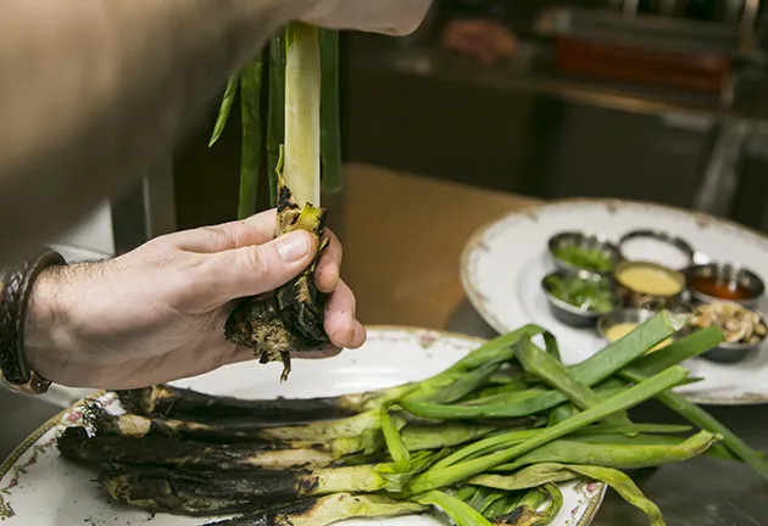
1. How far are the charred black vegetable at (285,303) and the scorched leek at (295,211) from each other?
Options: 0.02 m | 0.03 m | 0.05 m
0.05 m
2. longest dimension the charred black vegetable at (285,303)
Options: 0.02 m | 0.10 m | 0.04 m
0.10 m
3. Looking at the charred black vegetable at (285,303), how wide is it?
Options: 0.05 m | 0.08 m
0.05 m
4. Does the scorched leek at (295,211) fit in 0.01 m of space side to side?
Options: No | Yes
No
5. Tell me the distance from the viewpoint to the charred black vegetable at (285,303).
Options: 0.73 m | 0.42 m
0.73 m
